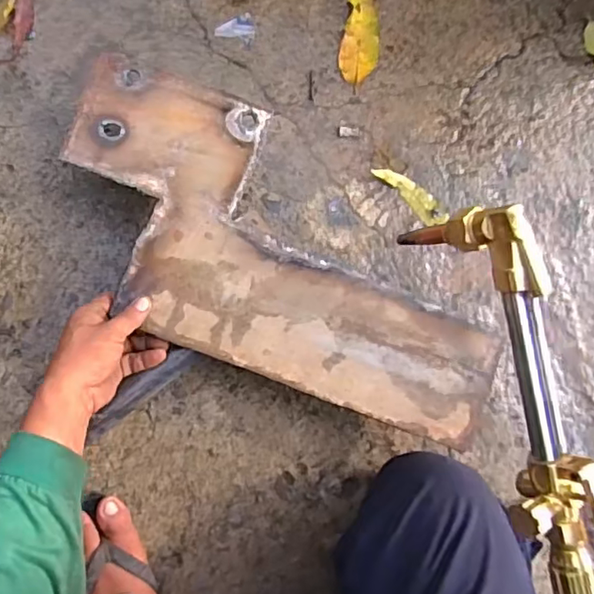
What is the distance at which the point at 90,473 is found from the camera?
58.6 cm

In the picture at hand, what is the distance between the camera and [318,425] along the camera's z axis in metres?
0.65

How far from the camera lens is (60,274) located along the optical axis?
0.60m

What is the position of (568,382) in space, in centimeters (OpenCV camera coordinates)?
(31.1, 10.1, 73.9)

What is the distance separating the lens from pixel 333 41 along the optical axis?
28.28 inches

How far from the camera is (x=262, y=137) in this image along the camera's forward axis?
1.962 ft

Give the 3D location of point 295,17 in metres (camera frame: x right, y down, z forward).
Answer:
(-0.009, -0.343, 0.710)

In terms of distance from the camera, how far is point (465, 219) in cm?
38.2

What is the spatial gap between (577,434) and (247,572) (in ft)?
1.38

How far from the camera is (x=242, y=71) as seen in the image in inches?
26.95

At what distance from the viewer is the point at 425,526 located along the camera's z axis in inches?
20.31

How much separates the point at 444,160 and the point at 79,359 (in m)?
0.49

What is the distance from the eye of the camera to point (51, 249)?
0.60 m

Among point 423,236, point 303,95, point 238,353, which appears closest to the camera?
point 423,236

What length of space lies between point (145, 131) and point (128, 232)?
0.381 feet

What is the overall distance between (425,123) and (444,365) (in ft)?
1.00

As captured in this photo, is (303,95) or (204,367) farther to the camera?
(303,95)

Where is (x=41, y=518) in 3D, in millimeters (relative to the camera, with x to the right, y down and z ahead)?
(-197, 170, 409)

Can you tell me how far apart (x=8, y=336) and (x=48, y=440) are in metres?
0.19

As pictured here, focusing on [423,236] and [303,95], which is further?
[303,95]

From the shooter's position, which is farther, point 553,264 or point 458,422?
point 553,264

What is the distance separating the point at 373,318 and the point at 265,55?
346mm

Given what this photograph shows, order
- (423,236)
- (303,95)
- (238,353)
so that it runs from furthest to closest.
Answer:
(303,95) → (238,353) → (423,236)
